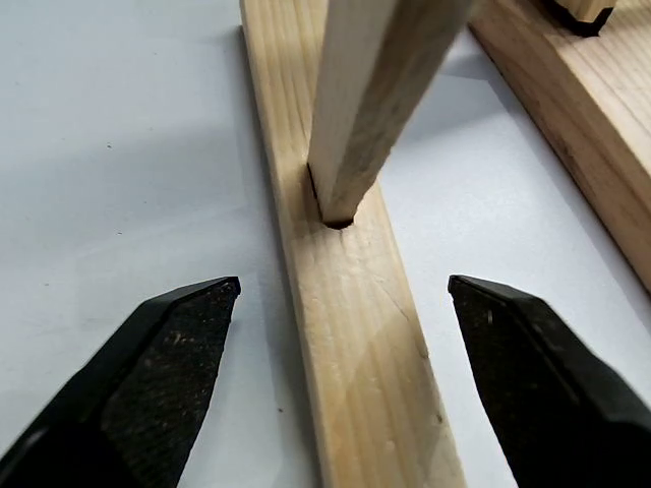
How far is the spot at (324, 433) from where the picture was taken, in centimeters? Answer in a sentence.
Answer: The camera is separated from the spot at (324, 433) by 7.8 cm.
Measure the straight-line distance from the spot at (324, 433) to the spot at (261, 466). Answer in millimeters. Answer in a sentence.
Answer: A string stretched from the spot at (324, 433) to the spot at (261, 466) would measure 30 mm.
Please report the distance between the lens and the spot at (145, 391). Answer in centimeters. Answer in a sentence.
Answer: The spot at (145, 391) has a depth from the camera of 5.7 cm.
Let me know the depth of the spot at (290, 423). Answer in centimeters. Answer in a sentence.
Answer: The z-distance from the camera to the spot at (290, 423) is 9.8 cm.
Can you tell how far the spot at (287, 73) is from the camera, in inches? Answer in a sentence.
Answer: The range from the camera to the spot at (287, 73) is 4.7 in.
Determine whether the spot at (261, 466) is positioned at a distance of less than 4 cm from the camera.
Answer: No.
